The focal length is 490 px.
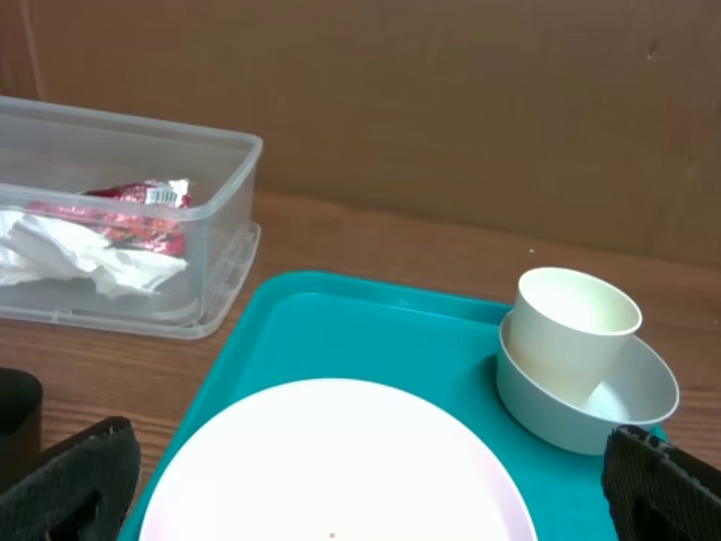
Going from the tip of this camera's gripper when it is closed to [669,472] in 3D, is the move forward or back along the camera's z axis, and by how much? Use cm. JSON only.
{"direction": "back", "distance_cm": 2.1}

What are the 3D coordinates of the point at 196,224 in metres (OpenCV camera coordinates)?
(-0.105, -0.029, 0.315)

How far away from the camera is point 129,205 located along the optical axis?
12.31 inches

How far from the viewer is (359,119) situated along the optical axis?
0.568m

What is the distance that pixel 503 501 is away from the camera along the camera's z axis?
10.07 inches

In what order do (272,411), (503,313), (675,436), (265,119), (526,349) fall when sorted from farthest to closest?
(265,119) > (503,313) > (675,436) > (526,349) > (272,411)

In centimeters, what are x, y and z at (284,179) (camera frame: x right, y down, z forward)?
(-9.4, -11.4, 61.7)

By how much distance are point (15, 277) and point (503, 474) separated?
1.161ft

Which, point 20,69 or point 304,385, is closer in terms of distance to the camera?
point 304,385

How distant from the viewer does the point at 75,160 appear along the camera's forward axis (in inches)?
18.16

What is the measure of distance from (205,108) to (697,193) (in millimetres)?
594

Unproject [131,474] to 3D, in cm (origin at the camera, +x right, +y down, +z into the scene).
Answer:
(-4.4, 3.9, 9.4)

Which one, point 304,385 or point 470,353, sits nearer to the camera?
point 304,385

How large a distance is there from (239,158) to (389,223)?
207 mm

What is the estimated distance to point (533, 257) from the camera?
56.1cm

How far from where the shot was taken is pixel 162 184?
451 mm

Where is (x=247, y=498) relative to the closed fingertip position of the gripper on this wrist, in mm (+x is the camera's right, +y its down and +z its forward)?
(-59, 80, 150)

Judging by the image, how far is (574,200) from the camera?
0.584 m

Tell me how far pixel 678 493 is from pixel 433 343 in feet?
1.052

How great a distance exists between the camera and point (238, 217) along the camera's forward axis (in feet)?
1.318

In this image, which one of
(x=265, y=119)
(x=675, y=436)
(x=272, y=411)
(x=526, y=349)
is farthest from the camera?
(x=265, y=119)

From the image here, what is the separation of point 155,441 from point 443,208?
43.3cm

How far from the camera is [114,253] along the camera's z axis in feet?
1.111

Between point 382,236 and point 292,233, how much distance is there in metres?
0.101

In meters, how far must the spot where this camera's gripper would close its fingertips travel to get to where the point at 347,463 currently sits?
0.194

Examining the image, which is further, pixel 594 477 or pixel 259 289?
pixel 259 289

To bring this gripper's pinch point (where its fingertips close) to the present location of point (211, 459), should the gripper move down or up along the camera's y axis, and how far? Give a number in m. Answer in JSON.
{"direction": "down", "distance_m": 0.062}
